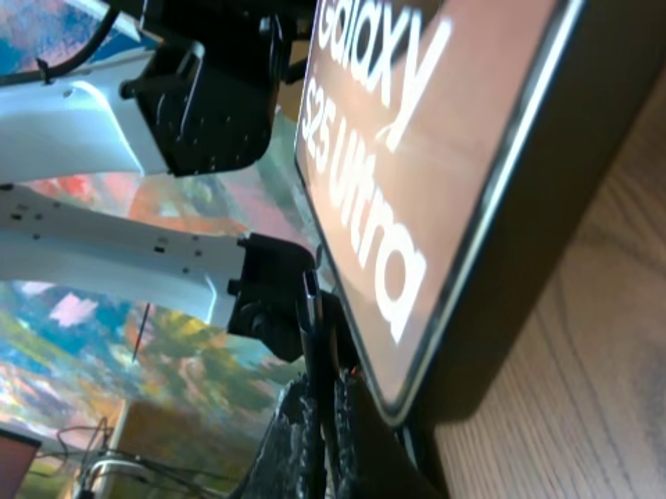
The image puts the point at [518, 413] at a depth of 303 mm.
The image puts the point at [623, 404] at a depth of 253 mm.
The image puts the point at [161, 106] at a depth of 217 mm.
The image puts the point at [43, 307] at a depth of 1192 mm.
